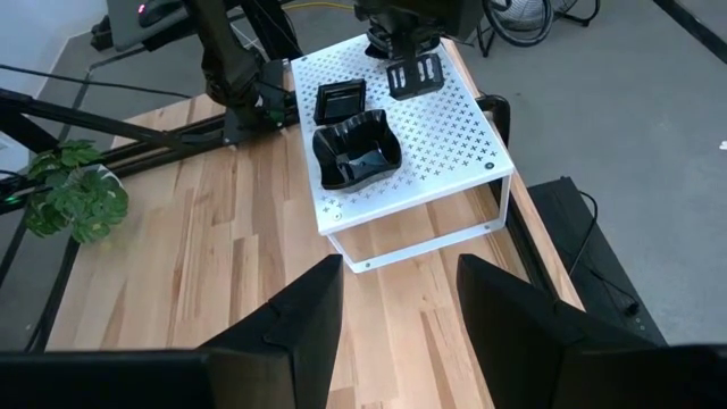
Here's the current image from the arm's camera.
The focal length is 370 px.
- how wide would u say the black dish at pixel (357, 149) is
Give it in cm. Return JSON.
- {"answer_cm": 8.6}
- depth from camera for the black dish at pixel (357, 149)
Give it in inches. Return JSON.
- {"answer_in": 17.0}
